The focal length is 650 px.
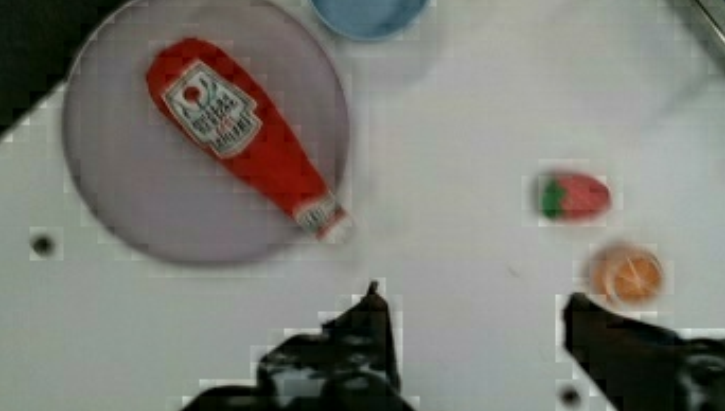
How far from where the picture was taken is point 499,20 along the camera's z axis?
590mm

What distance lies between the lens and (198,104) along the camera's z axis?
0.52 metres

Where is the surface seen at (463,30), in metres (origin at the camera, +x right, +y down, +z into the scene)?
(0.090, -0.157, 0.587)

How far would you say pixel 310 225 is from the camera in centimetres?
54.4

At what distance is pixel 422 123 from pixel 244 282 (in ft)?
0.70

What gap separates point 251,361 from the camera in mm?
580

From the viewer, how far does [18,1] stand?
1212 millimetres

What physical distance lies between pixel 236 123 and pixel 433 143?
0.18m

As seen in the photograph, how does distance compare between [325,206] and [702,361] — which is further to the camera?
[325,206]

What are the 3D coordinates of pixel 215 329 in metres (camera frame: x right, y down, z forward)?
(-0.130, 0.110, 0.578)

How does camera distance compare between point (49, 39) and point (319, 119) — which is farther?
point (49, 39)

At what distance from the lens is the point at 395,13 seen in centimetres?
56.1

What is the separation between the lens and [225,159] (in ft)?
1.73

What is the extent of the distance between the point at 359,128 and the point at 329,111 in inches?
1.22

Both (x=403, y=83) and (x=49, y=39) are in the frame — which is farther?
(x=49, y=39)

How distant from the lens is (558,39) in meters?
0.59

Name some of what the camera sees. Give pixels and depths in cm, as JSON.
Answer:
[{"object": "lilac plate", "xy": [117, 179], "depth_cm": 55.2}, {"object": "white table", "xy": [213, 314], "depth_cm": 57.8}, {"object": "ketchup bottle", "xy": [240, 136], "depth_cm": 52.2}]

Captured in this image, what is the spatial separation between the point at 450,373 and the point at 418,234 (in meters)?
0.13
